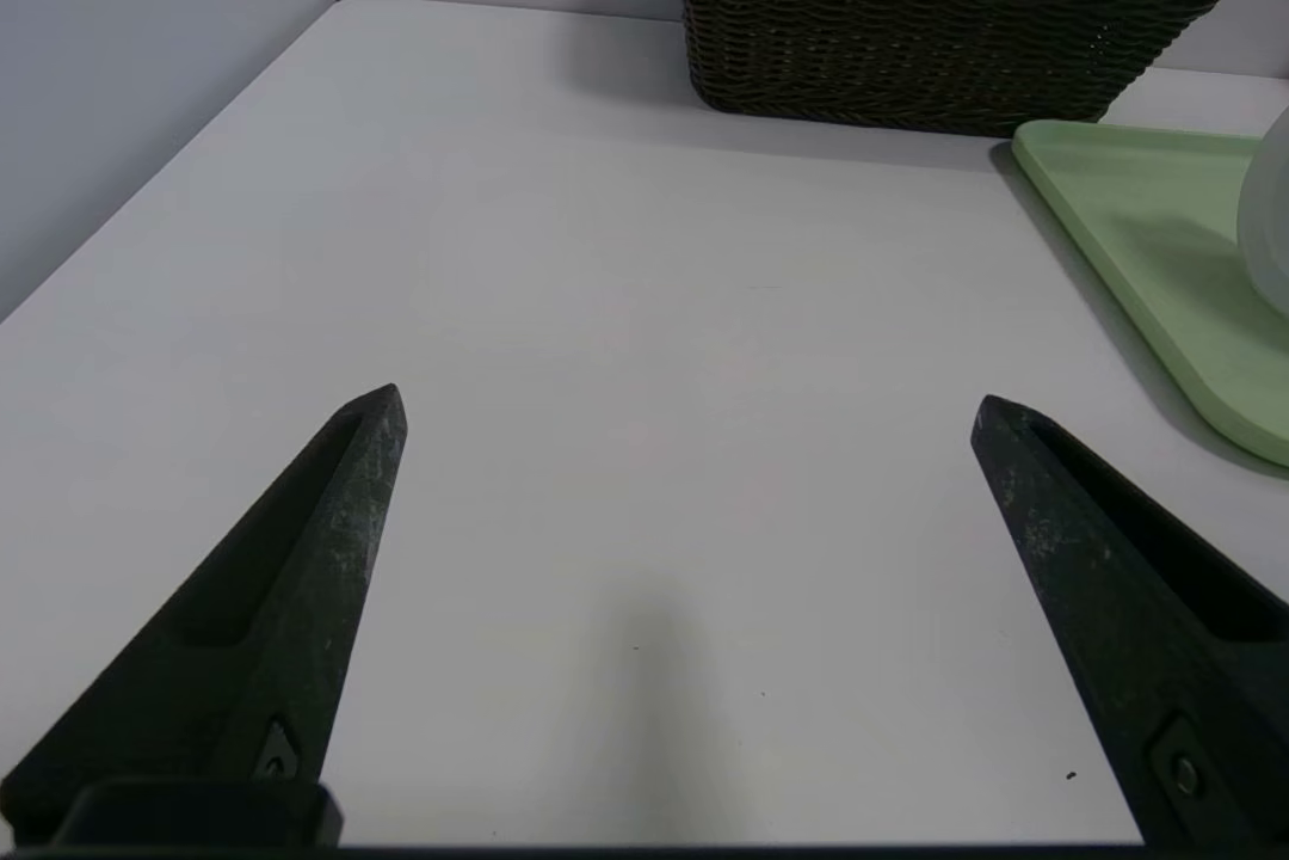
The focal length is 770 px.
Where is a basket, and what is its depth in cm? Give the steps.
Location: (966, 67)
Edges: (690, 68), (1146, 68)
Size in the image = 1146 − 690 = 456 px
Real size ≈ 24.3 cm
Distance = focal length × real size / size in the image = 770 × 24.3 / 456 = 41.0 cm
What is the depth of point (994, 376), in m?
0.282
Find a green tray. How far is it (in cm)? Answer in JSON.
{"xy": [1283, 384], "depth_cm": 28.7}
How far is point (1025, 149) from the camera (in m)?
0.406
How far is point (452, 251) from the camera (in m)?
0.318
